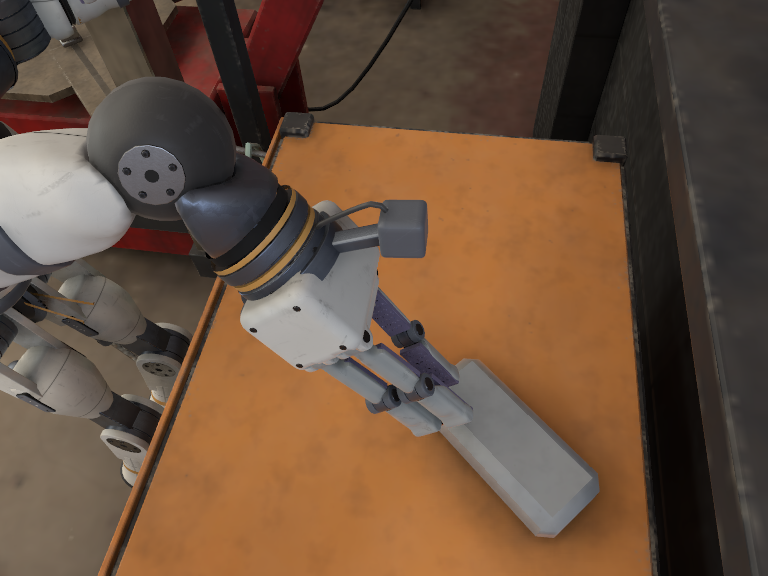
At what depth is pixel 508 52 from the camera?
7.922 ft

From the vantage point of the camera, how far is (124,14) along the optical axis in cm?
96.7

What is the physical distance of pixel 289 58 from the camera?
1.399 metres

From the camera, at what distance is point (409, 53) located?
244.3cm

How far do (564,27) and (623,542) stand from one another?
144.3 cm

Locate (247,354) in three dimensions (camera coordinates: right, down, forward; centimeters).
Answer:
(-12.4, 6.0, 53.1)

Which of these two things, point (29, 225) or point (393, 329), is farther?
point (393, 329)

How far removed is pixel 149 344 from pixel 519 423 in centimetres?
92.2

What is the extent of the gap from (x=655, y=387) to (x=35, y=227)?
2.642ft

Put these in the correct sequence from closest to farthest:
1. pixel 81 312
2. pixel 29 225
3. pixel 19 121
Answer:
pixel 29 225
pixel 81 312
pixel 19 121

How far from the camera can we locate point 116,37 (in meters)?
1.008

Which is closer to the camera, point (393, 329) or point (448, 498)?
point (393, 329)

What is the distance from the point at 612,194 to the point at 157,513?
0.525m

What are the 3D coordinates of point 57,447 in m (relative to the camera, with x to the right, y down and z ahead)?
(-0.857, 0.419, 1.542)

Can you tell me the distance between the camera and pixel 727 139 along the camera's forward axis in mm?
516

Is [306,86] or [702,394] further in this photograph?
[306,86]

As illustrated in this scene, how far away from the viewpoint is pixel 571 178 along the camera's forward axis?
2.083 ft

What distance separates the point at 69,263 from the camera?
12.22 inches

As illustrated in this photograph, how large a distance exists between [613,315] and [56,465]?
4.927 feet

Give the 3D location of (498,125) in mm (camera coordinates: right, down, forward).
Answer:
(422, -600, 2167)

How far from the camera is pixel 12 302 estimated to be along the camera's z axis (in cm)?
89.8

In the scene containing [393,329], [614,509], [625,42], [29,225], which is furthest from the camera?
[625,42]

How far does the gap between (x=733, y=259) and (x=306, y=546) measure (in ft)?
1.267
